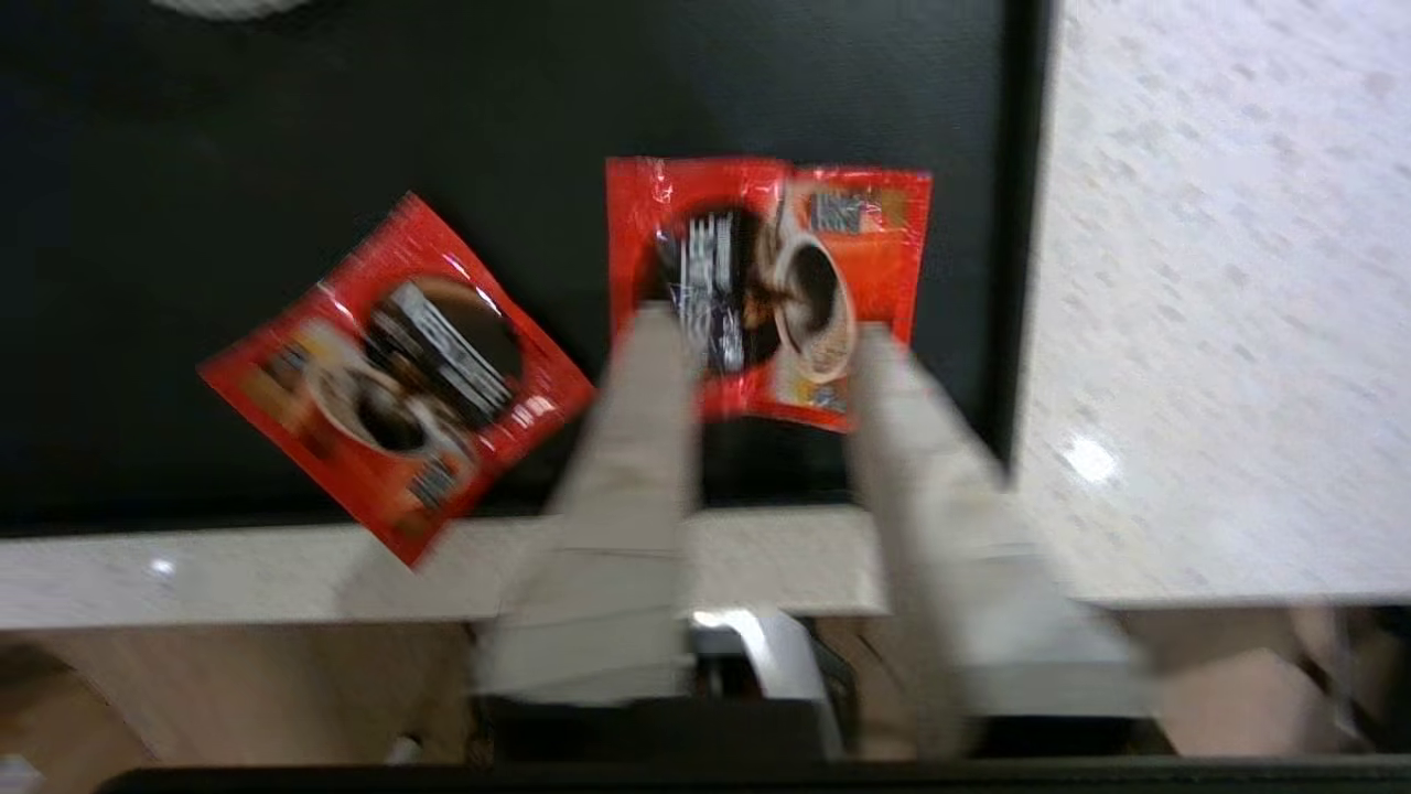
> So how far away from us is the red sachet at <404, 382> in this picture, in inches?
6.7in
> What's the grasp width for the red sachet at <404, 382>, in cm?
6.2cm
